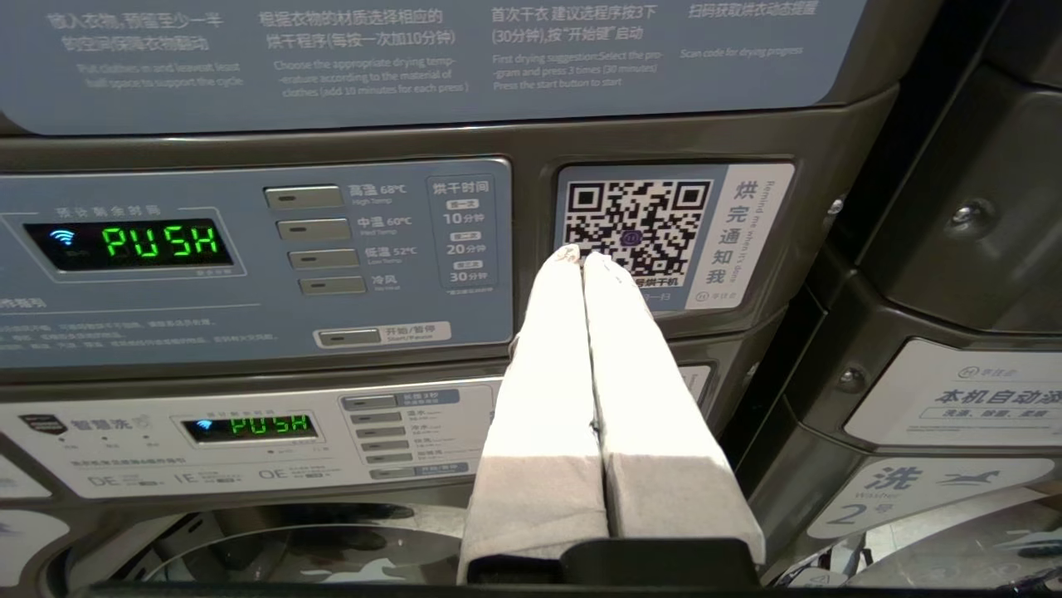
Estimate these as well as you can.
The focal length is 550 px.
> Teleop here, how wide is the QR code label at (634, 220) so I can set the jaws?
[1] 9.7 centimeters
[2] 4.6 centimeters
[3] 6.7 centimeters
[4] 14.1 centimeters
[1] 9.7 centimeters
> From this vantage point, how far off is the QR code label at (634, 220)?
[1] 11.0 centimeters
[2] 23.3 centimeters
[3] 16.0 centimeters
[2] 23.3 centimeters
